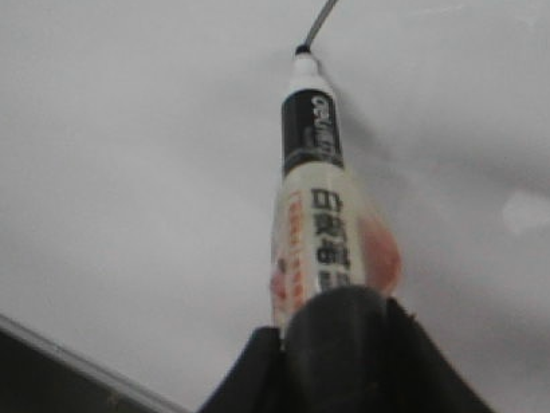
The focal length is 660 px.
Quick one: depth of the marker at (318,205)? A rough figure will do.
149 mm
Point (297,295) — depth? A rough figure will do.
132 mm
Length of the straight line joining point (545,199) and the marker at (318,205)? A rough figure will do.
72 mm
Tell me the distance between the camera and point (545,199). A rough figure will do.
178 mm
Depth to point (207,248), please. A rough figure will do.
277 mm
Give the 3D distance separating point (475,189) and point (301,288). A rough figure will do.
81 mm
Determine whether point (23,118) or point (475,189) is closer to the camera.
point (475,189)
